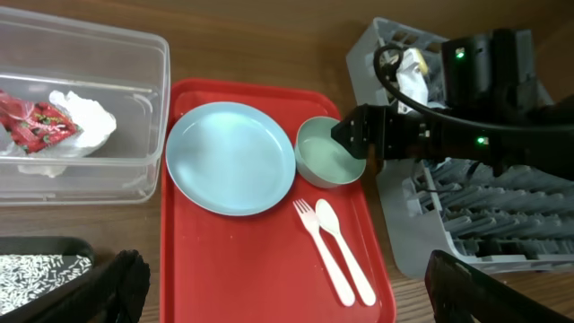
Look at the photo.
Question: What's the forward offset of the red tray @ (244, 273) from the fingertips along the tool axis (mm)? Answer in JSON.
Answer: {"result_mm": 193}

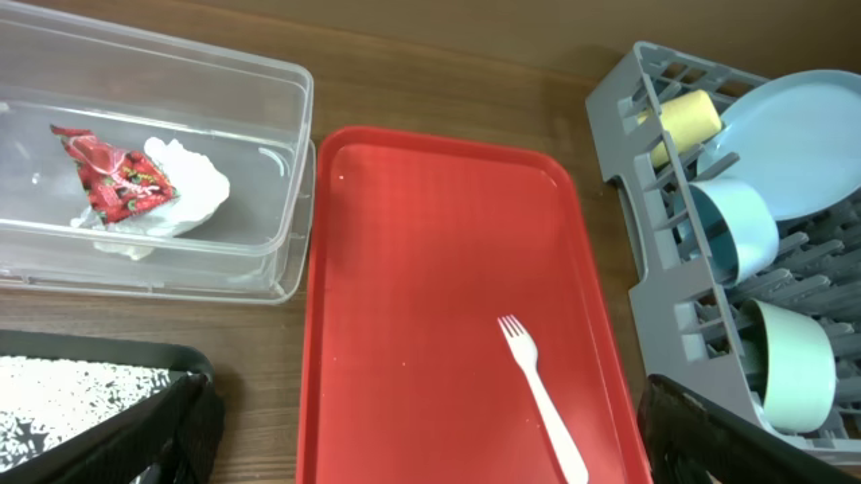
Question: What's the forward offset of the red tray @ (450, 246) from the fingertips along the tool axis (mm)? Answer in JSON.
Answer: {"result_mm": 331}

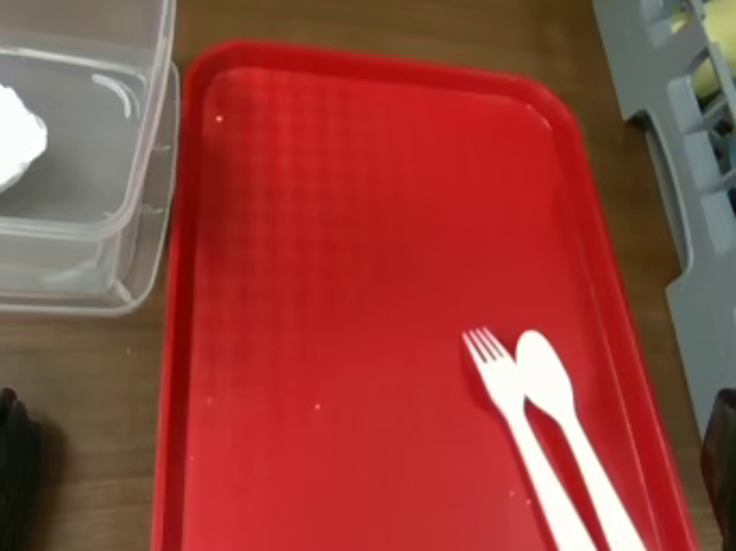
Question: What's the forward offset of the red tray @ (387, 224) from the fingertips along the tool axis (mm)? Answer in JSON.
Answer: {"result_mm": 333}

